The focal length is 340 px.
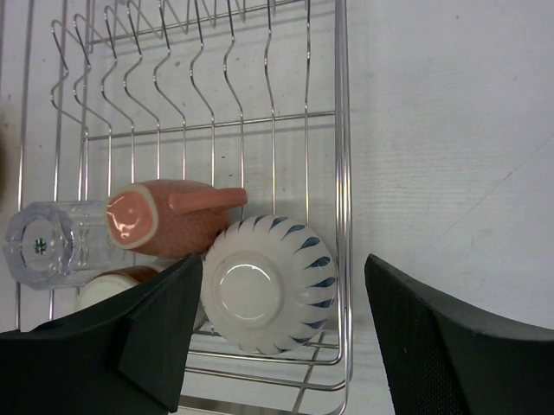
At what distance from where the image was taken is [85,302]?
0.795ft

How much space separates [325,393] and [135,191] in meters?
0.23

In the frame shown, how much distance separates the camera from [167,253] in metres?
0.25

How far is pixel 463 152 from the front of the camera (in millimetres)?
277

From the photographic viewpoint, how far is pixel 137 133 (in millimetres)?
373

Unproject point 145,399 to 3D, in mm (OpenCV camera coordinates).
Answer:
(-36, 48, 87)

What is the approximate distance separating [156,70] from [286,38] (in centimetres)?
14.9

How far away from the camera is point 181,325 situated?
0.12 meters

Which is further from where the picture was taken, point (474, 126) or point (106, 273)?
point (474, 126)

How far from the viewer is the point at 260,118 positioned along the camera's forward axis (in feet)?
1.09

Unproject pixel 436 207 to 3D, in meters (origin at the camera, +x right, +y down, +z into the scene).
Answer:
(0.127, -0.004, 0.281)

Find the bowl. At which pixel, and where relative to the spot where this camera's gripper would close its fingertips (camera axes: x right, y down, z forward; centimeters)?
(268, 284), offset (-0.9, 3.1, 8.6)

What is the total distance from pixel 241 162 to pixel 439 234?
0.622ft

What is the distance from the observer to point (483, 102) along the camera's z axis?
0.28 meters

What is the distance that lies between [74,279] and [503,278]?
1.086ft

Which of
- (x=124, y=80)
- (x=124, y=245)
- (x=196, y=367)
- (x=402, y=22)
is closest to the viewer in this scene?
(x=124, y=245)

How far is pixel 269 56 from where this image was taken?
33.3cm
